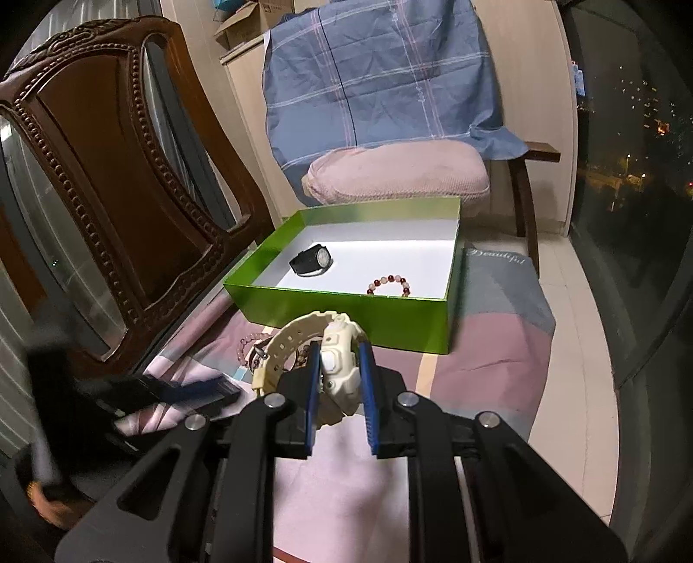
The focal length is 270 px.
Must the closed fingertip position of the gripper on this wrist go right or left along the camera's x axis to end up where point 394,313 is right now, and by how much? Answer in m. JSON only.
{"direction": "right", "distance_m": 0.044}

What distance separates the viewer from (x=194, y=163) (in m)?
1.096

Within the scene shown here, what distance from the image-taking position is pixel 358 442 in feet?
0.640

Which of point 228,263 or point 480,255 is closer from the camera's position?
point 480,255

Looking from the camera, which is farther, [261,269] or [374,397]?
[261,269]

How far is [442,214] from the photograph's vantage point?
0.351 meters

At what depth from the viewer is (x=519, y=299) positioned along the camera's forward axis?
0.828ft

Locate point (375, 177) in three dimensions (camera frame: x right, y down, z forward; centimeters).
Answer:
(6.2, -19.1, 46.1)

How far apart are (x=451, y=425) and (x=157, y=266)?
0.374 meters

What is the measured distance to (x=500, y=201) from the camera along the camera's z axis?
98.1 centimetres

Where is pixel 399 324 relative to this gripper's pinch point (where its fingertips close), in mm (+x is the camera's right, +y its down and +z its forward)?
(50, 1, 102)

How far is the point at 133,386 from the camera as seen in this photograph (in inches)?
5.73

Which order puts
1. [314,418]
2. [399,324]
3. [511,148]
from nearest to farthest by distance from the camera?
[314,418], [399,324], [511,148]

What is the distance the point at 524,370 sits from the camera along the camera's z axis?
197 millimetres

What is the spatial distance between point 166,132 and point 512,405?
1481 mm

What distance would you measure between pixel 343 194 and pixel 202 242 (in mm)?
257

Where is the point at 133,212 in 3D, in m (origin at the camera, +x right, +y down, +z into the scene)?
(-0.279, -0.093, 0.267)

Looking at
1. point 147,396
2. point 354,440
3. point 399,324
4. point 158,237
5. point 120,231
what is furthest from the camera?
point 158,237

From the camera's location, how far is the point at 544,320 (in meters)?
0.237

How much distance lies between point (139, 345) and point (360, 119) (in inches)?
40.25

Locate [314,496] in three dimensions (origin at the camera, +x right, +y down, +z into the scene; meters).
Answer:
(-0.023, 0.173, 0.163)

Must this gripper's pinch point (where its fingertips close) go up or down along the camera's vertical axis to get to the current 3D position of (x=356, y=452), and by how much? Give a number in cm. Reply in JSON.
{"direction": "down", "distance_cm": 10.5}

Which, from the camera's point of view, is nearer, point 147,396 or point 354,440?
point 147,396

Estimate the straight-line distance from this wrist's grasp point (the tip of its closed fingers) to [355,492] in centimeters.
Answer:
13.1

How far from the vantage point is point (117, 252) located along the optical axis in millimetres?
249

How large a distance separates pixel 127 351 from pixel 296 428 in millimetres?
326

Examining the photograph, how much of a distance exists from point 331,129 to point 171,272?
34.83 inches
